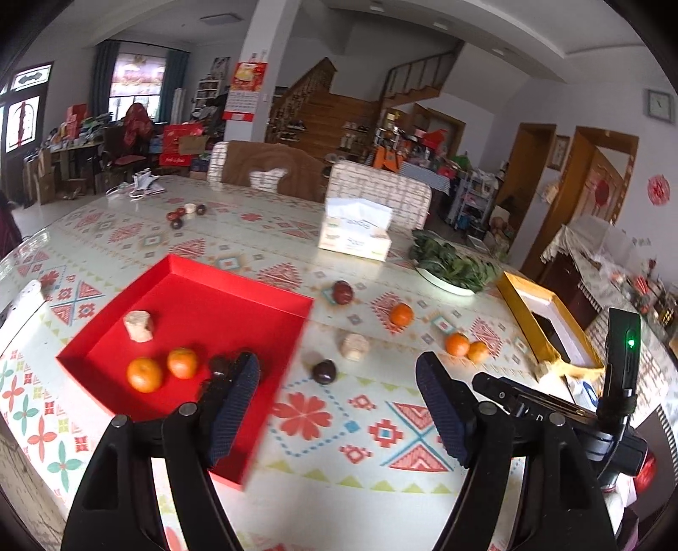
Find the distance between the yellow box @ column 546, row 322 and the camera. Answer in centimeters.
48.2
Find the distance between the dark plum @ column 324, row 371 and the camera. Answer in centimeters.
25.9
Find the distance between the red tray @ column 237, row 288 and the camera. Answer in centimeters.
33.7
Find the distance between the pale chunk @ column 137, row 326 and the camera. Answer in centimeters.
22.7
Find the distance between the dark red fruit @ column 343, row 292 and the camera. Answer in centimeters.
37.4
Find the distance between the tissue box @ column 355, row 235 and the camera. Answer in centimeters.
50.0
